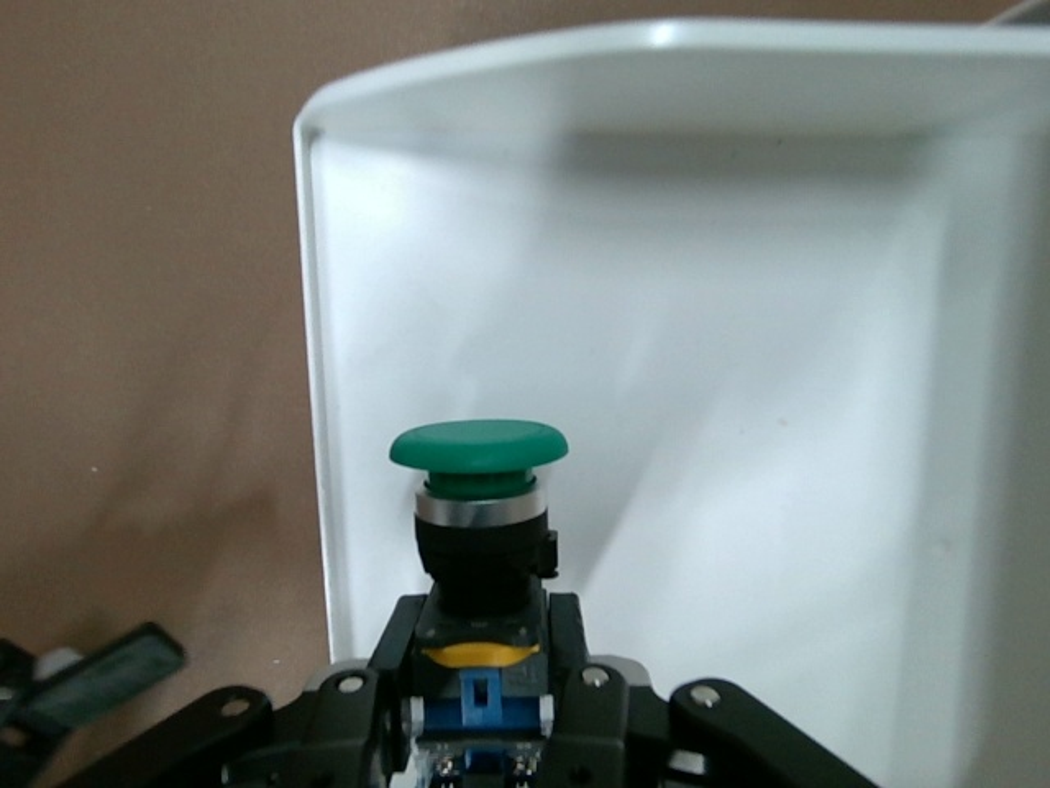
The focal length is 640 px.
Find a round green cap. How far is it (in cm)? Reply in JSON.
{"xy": [479, 447], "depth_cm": 12.1}
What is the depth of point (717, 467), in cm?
25.3
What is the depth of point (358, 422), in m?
0.24
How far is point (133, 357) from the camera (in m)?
0.24
